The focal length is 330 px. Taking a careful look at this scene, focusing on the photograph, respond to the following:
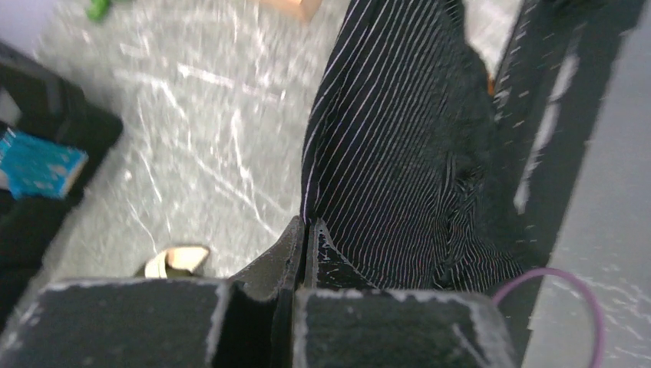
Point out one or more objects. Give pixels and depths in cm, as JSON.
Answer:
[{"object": "striped cloth", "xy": [391, 153], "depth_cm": 19.0}]

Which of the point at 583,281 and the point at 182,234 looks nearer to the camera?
the point at 583,281

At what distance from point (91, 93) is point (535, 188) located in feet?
2.13

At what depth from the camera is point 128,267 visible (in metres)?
0.47

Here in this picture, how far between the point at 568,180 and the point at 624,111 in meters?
0.10

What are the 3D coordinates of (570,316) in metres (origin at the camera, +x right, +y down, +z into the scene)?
(0.273, 0.145, 0.365)

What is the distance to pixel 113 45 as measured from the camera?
52.5 cm

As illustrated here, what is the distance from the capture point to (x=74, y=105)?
397 mm

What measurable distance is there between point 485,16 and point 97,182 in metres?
0.60

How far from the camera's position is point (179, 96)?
1.614 feet

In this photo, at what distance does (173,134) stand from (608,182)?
564 mm

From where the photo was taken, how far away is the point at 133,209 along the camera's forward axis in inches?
18.84

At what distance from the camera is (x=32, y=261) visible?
473mm

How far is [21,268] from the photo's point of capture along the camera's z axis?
1.485 feet

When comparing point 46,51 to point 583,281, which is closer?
point 583,281

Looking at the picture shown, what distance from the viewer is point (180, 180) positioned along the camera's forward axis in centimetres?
47.3

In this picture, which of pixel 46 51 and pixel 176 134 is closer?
pixel 176 134

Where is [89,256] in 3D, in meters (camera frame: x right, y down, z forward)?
(-0.344, 0.103, 0.480)
